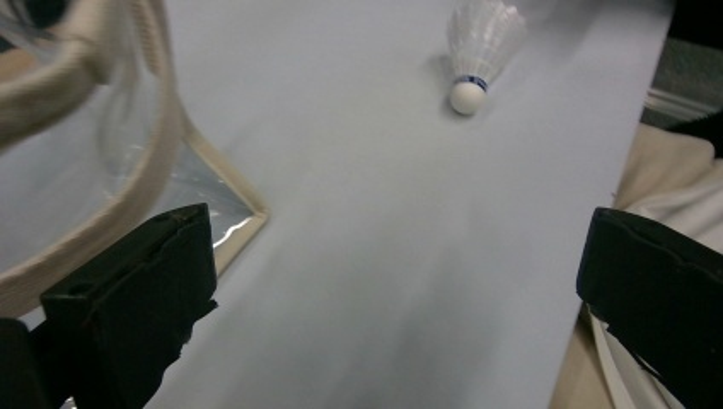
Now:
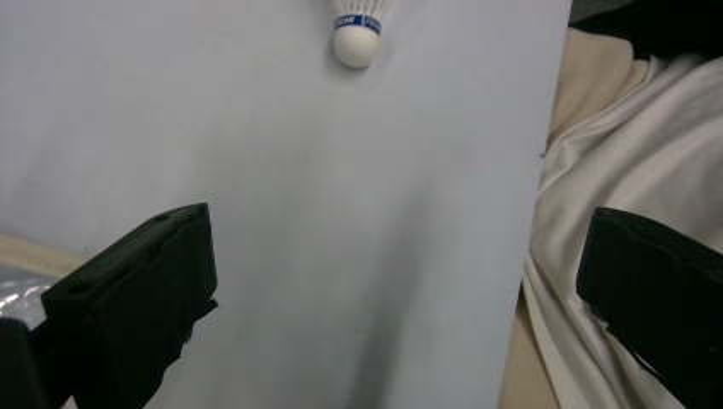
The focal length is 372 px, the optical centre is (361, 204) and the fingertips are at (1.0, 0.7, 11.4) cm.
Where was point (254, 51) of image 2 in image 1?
[391, 95]
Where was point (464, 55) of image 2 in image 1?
[551, 117]
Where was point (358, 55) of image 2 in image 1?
[468, 104]
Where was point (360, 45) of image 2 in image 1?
[470, 97]
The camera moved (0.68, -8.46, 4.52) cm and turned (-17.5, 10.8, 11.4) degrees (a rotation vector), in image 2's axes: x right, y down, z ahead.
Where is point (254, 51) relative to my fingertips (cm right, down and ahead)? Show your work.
Match in image 1: (391, 95)
Lens distortion: small
Corrected for the turn = (391, 95) rotated by (17.5, -10.8, -11.4) degrees = (281, -44)
Disparity in y = -44 − 51 = -95 px
Pixels from centre = -44 − 204 = -248 px
Depth = (focal length × move down − pixels from centre × move ahead) / disparity = (372 × (-8.46) − (-248) × 4.52) / (-95) = (-3147.12 − (-1120.96)) / (-95) = -2026.16 / (-95) = 21.3 cm
Right of the camera = (x − centre x) × depth / focal length = (254 − 361) × 21.3 / 372 = -6.1 cm
Down from the camera = (y − centre y) × depth / focal length = (51 − 204) × 21.3 / 372 = -8.8 cm
From the fingertips = (right, down, depth) − fingertips = (-6.1, -8.8, 21.3) − (1.0, 0.7, 11.4) = (-7.1, -9.5, 9.9) cm
Between the fingers? no
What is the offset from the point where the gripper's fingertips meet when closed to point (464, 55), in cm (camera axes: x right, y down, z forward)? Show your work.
Match in image 1: (551, 117)
Lens distortion: small
Corrected for the turn = (551, 117) rotated by (17.5, -10.8, -11.4) degrees = (456, -37)
Disparity in y = -37 − 55 = -92 px
Pixels from centre = -37 − 204 = -241 px
Depth = (focal length × move down − pixels from centre × move ahead) / disparity = (372 × (-8.46) − (-241) × 4.52) / (-92) = (-3147.12 − (-1089.32)) / (-92) = -2057.8 / (-92) = 22.4 cm
Right of the camera ≈ 6.3 cm
Down from the camera ≈ -9.1 cm
From the fingertips = (right, down, depth) − fingertips = (6.3, -9.1, 22.4) − (1.0, 0.7, 11.4) = (5.3, -9.8, 11.0) cm
Between the fingers? no
